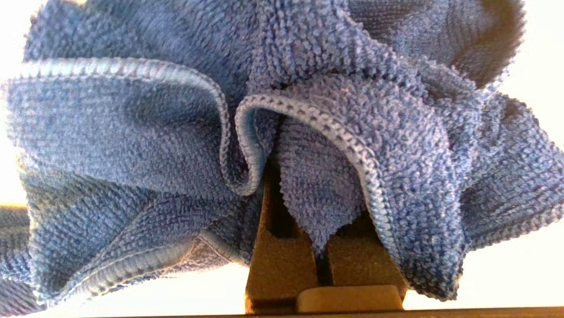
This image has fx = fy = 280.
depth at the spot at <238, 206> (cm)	11.5
